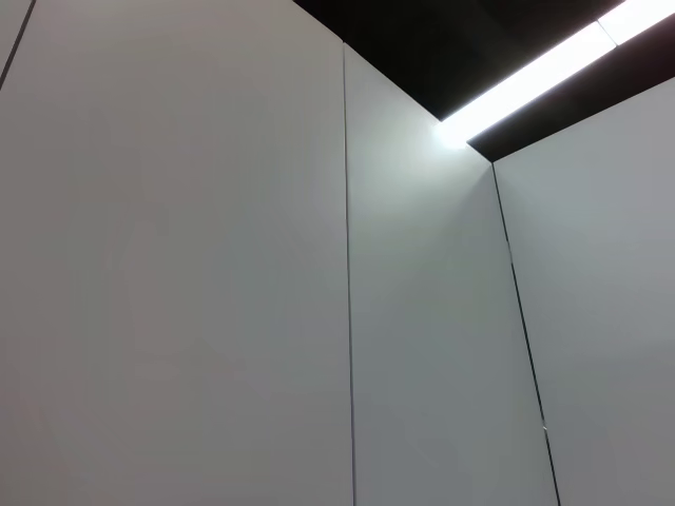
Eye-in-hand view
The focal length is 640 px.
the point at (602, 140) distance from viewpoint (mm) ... 1080
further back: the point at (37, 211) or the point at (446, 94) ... point at (446, 94)
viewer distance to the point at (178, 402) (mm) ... 520
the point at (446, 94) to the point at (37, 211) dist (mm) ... 2823
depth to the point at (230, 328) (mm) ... 587
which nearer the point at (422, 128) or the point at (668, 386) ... point at (668, 386)
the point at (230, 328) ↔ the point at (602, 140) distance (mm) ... 779
